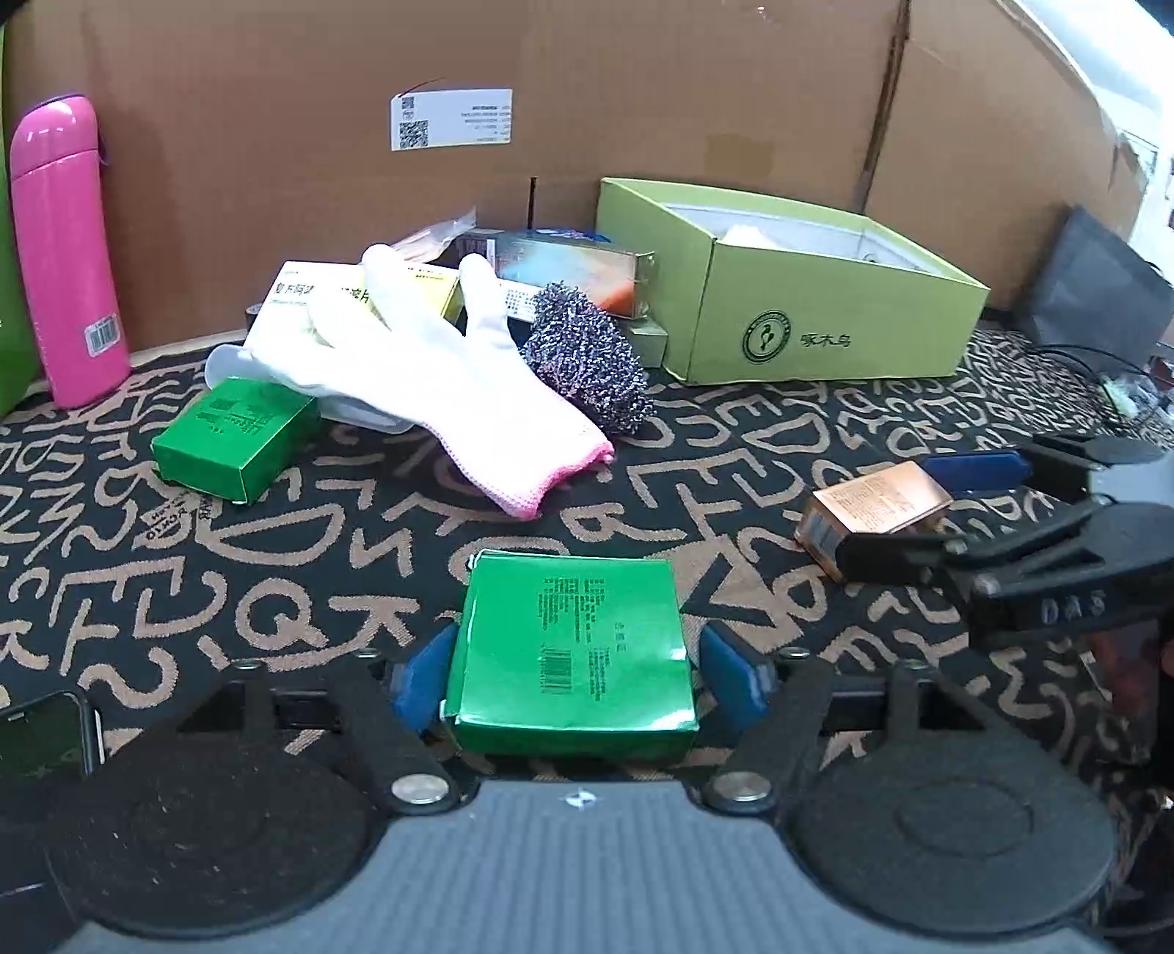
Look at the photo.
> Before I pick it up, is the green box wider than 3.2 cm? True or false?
True.
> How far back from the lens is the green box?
13.3 cm.
